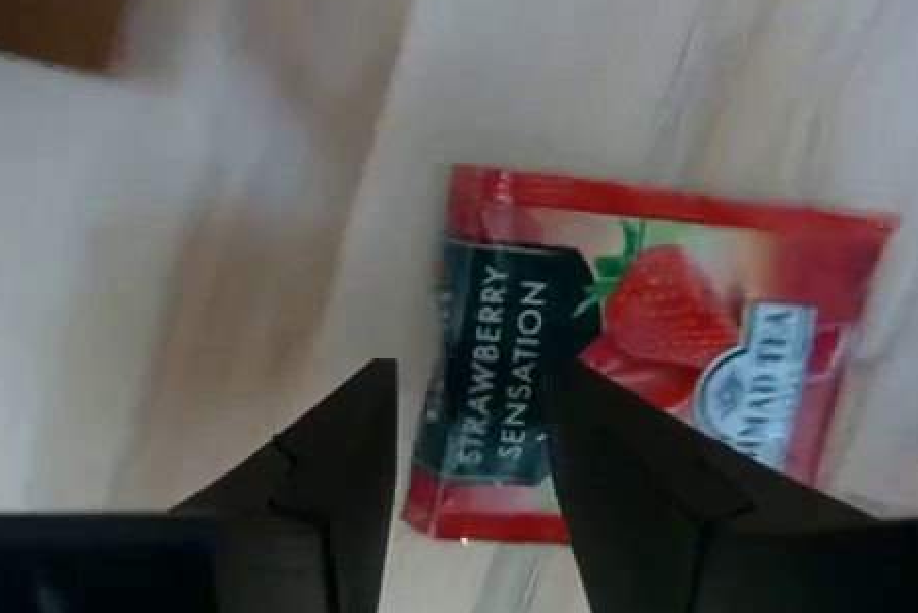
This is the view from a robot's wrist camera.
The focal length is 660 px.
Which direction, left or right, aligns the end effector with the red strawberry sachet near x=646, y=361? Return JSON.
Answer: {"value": "right"}
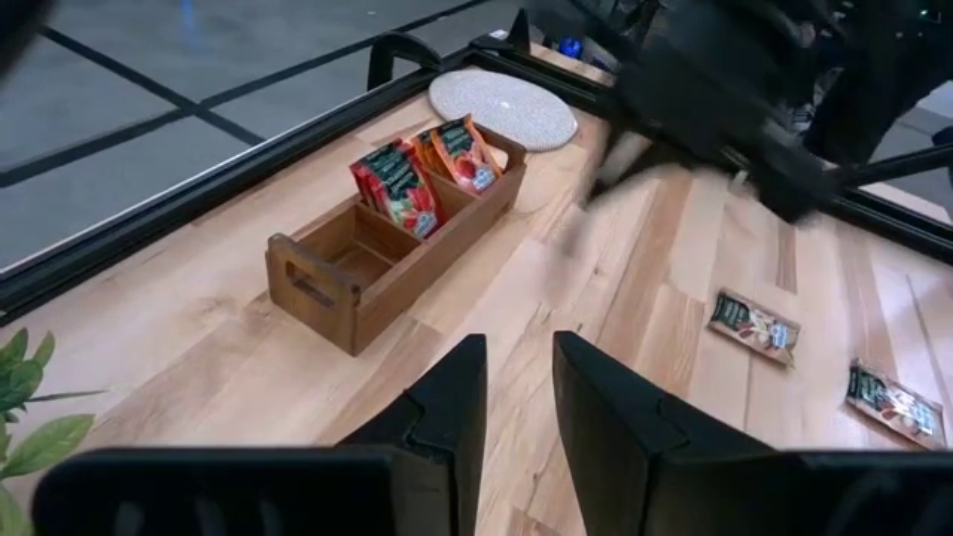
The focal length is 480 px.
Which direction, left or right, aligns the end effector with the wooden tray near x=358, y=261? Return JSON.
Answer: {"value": "left"}
